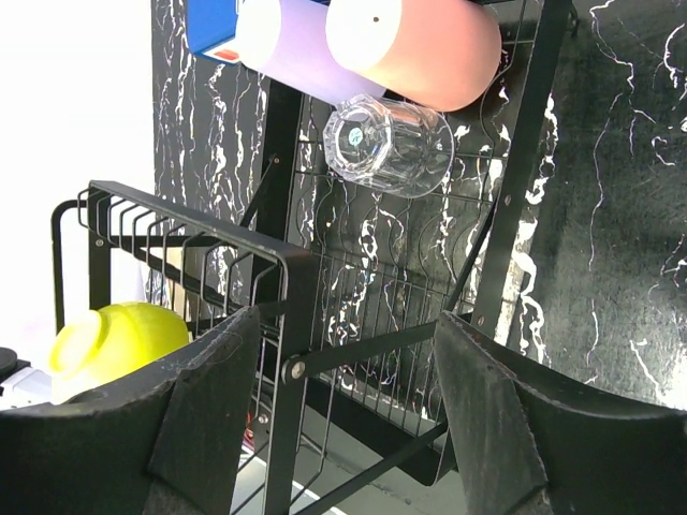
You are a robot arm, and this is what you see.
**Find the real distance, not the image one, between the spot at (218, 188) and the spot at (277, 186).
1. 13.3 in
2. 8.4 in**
2. 8.4 in

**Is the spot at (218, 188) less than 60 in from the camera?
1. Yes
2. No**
1. Yes

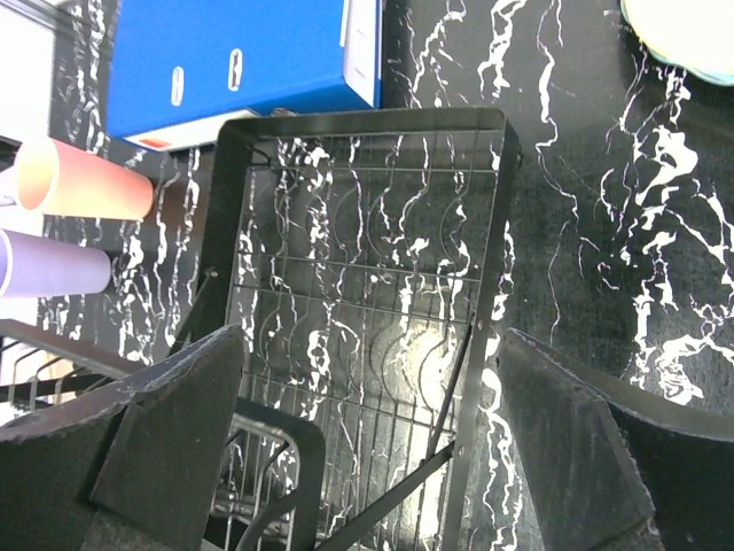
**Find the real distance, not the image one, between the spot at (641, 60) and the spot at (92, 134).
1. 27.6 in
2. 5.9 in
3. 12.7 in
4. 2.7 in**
1. 27.6 in

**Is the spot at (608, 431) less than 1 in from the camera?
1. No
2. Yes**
1. No

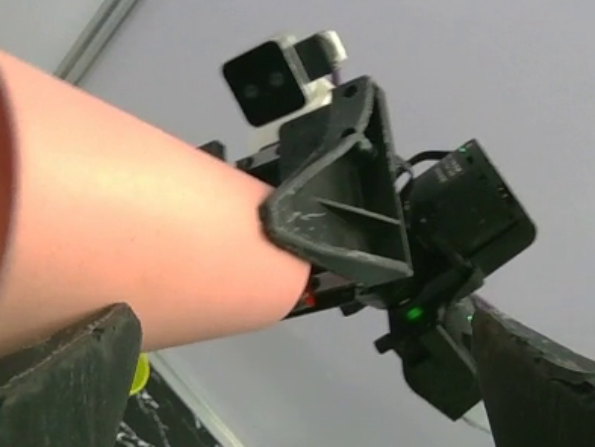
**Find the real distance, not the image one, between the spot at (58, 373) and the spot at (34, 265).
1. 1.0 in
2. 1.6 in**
1. 1.0 in

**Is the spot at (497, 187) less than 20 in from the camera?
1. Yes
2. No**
1. Yes

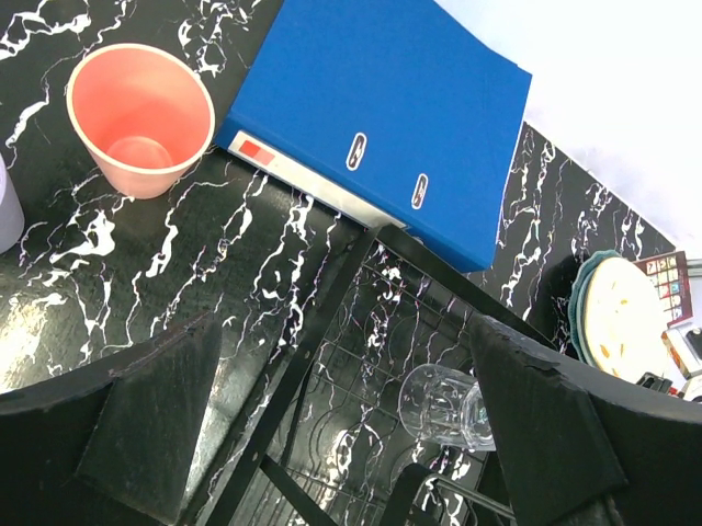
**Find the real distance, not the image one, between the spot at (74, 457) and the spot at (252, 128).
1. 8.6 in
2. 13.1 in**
2. 13.1 in

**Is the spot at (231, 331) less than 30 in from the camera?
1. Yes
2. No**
1. Yes

